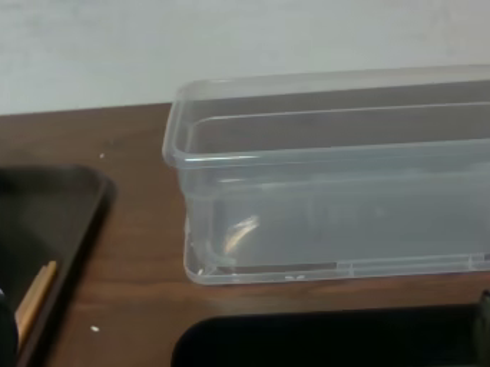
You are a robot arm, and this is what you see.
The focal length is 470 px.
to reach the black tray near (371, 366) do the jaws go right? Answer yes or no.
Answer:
yes
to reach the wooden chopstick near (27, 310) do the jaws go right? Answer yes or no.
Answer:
no
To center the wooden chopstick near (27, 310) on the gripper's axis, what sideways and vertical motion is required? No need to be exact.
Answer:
To line the gripper up with the wooden chopstick near (27, 310) in its own frame, it should move 14cm to the left and 15cm down.
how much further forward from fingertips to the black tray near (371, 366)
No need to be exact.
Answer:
Along where the gripper points, the separation between its tips and the black tray near (371, 366) is 12cm.
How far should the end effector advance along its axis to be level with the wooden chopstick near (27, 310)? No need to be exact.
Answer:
Measured along the approach axis, the fingertips are short of the wooden chopstick near (27, 310) by 17cm.
